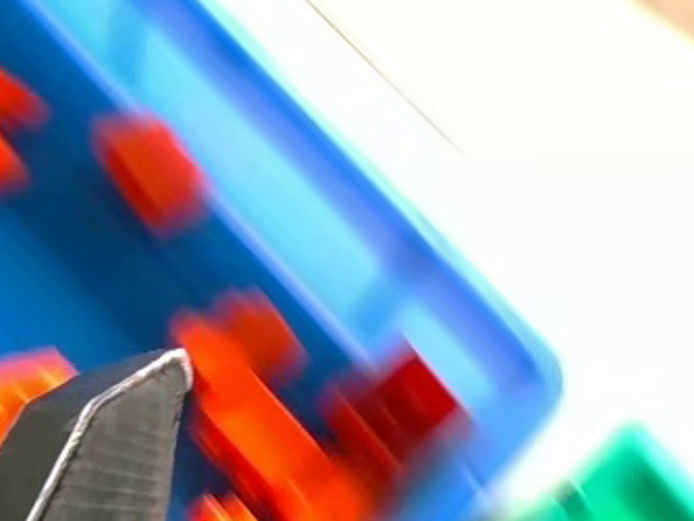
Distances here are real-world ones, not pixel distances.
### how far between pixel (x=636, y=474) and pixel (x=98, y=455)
Approximately 14.5cm.

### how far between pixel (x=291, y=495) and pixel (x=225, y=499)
Approximately 1.9cm.

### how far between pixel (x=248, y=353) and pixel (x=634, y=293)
Approximately 16.0cm.

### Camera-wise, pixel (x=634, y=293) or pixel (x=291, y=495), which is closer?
Pixel (x=291, y=495).

